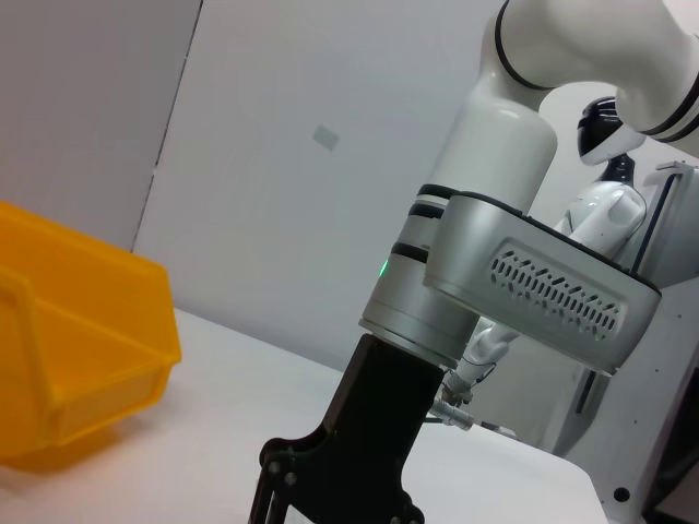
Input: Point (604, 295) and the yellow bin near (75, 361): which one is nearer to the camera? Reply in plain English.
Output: Point (604, 295), I think.
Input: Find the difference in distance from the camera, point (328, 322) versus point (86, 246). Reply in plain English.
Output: By about 13.0 in.
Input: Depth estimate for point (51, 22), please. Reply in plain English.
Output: I'd say 23.0 in.
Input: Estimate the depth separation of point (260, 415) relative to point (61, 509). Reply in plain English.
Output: 8.6 in more distance.
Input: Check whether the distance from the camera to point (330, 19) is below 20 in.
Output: no
